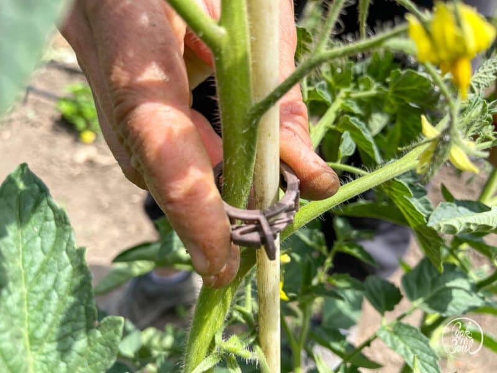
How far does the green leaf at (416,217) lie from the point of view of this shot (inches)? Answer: 15.9
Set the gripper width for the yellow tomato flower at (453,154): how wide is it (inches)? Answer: 0.9
